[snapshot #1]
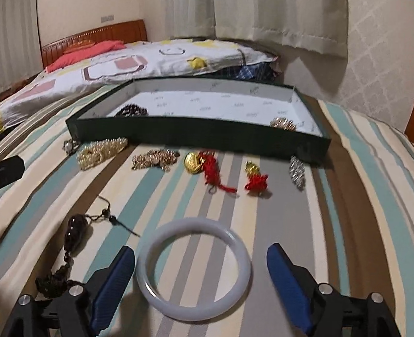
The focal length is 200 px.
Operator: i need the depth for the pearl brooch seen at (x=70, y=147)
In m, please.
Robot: 0.219
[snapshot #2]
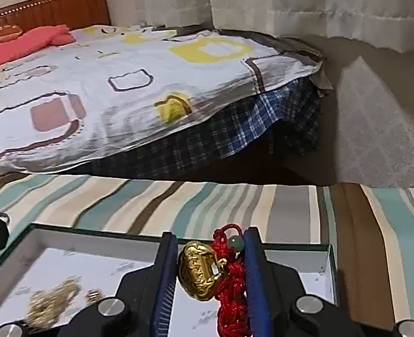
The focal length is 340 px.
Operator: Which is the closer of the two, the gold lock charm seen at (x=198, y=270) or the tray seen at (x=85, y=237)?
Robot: gold lock charm
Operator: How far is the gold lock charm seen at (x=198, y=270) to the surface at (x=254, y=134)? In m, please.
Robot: 0.720
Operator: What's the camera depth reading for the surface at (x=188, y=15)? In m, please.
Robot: 1.244
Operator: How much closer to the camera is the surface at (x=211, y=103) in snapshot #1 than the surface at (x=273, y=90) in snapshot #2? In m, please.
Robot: 0.511
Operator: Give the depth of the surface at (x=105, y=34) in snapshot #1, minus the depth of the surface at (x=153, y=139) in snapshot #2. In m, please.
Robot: 1.188
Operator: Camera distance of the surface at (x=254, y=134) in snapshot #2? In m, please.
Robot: 0.816
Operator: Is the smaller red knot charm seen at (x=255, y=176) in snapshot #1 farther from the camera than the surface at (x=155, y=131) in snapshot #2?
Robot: no
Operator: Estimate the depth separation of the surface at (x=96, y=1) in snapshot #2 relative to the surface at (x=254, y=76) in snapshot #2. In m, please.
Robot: 1.567
